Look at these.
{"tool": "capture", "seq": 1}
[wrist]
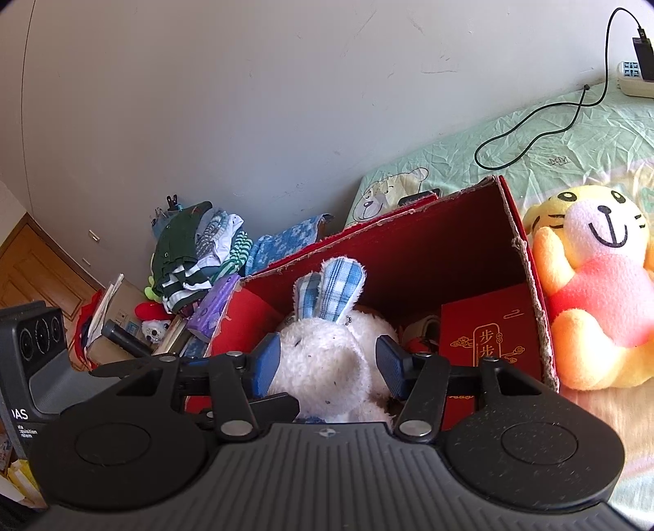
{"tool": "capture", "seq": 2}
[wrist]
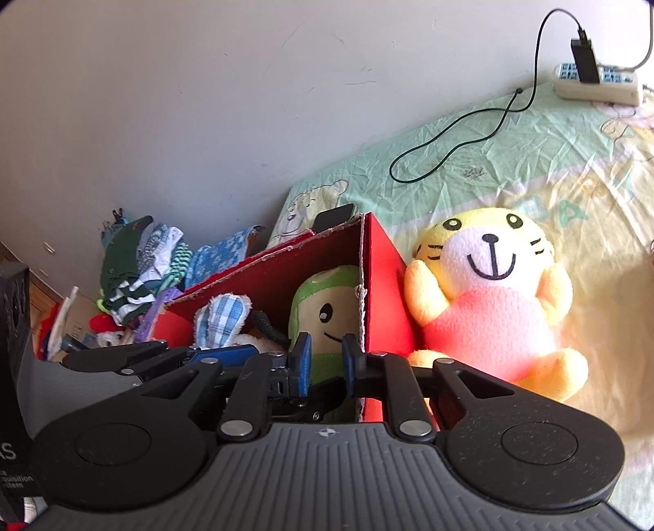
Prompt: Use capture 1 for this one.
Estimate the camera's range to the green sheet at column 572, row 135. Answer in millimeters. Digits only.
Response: 306

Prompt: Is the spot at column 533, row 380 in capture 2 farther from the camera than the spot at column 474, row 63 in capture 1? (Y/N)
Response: N

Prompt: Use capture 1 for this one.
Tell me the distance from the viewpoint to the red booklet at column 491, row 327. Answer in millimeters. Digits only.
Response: 204

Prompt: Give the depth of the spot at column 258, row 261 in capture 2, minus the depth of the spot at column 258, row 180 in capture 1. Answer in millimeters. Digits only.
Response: -494

